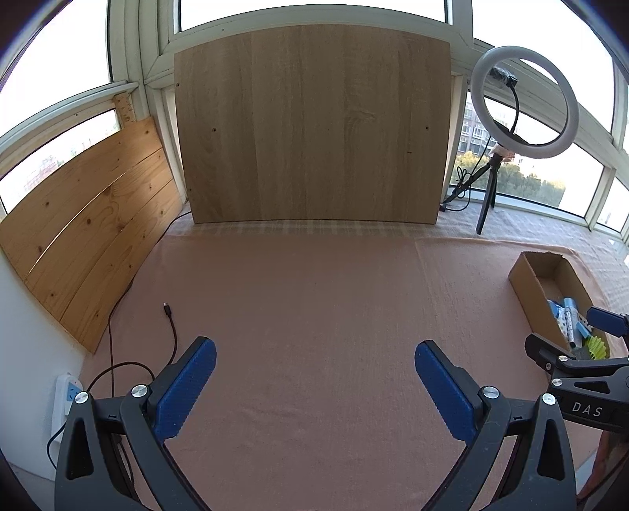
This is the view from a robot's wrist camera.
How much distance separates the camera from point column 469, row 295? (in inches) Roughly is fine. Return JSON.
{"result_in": 14}
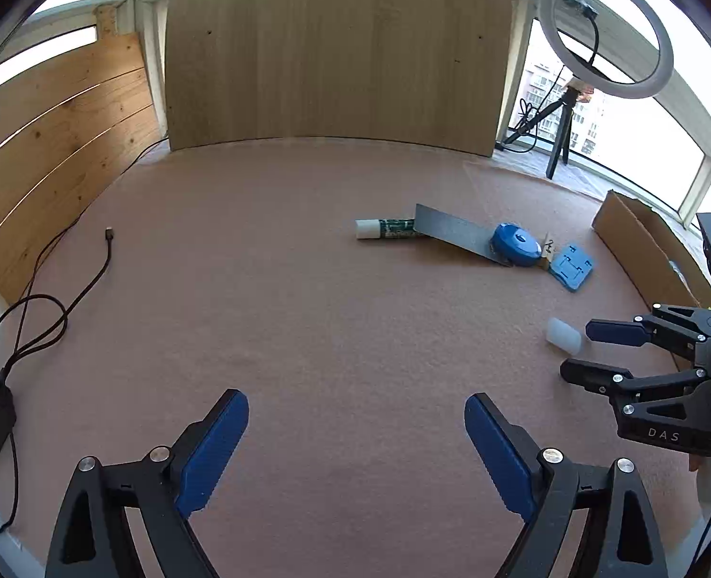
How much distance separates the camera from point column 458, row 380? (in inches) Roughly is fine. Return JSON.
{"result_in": 6}
